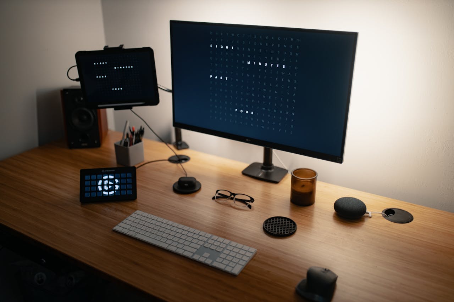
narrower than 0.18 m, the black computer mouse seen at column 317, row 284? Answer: yes
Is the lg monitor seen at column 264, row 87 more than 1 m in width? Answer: no
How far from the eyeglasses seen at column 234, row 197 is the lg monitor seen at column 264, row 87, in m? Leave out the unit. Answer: 0.35
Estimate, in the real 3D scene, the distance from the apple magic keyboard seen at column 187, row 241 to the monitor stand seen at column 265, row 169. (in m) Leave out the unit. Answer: 0.49
